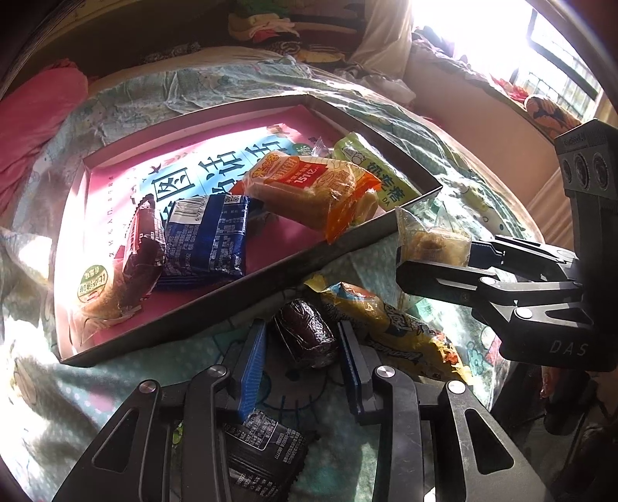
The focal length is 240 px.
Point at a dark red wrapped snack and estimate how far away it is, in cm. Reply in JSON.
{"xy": [305, 344], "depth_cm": 10.5}
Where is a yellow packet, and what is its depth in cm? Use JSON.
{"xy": [406, 328], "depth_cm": 11.3}
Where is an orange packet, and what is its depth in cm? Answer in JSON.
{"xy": [317, 185], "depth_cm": 13.1}
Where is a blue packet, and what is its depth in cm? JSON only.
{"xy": [209, 239], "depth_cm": 12.7}
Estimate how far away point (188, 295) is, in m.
0.13
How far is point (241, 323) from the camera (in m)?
0.13
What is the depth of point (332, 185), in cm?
12.5
